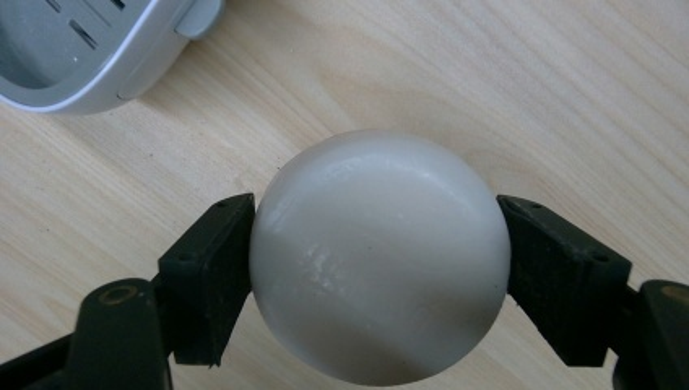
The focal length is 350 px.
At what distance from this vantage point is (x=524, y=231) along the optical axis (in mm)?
83

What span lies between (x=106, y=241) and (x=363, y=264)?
15.4 centimetres

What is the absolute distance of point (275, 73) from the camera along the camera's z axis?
15.6 centimetres

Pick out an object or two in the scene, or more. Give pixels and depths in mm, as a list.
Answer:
- dish (99, 67): 101 mm

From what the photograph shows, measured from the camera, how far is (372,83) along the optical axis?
0.510 feet

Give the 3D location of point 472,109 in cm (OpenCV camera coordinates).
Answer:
(5.7, -3.8, 15.6)

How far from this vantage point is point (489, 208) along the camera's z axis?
0.081 meters

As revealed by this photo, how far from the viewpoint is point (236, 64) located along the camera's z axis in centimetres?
15.6

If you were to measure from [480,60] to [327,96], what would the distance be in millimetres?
68

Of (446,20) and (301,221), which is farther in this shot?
(446,20)

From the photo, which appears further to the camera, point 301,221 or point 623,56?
point 623,56

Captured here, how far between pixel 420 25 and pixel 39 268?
218 mm

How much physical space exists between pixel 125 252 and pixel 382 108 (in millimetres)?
143

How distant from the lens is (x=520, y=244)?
8.4cm

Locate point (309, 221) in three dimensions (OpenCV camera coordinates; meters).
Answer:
(-0.008, 0.006, 0.078)

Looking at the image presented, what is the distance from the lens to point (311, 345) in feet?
0.276

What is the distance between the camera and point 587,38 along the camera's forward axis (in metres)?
0.149
